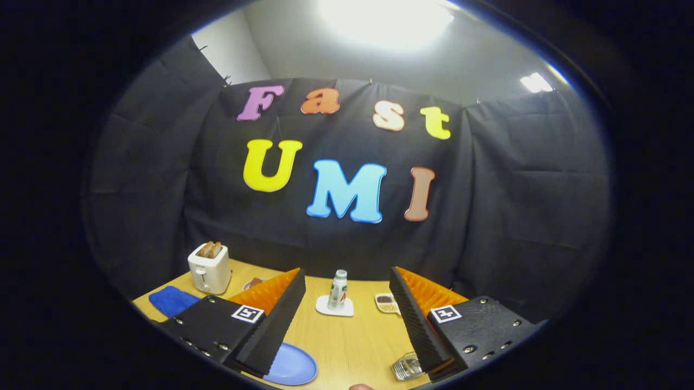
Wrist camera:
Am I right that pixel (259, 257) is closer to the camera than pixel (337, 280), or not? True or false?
False.
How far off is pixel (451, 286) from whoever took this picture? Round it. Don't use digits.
Thirty-one inches.
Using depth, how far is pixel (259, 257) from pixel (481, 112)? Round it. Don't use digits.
Fifty-nine inches.
